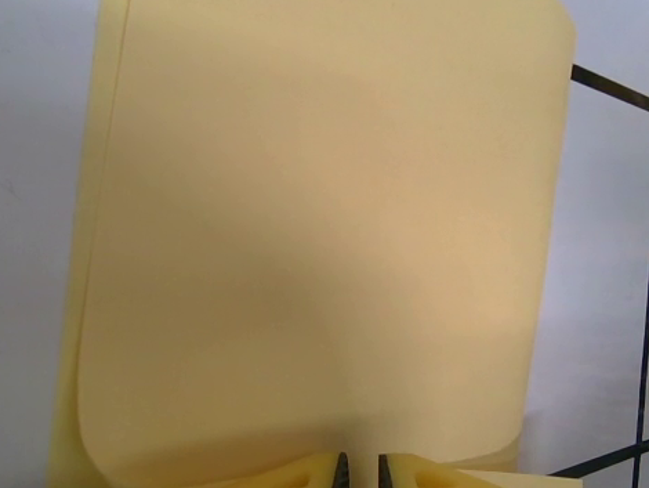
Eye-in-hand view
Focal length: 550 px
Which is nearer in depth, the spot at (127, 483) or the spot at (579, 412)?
The spot at (127, 483) is closest.
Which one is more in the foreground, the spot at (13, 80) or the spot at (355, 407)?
The spot at (13, 80) sits closer.
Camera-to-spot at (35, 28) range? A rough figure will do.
0.07 m or so.
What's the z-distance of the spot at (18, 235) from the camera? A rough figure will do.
Looks like 0.07 m.
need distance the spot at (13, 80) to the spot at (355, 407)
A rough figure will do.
approx 0.07 m
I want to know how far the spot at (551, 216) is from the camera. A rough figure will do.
About 0.13 m.
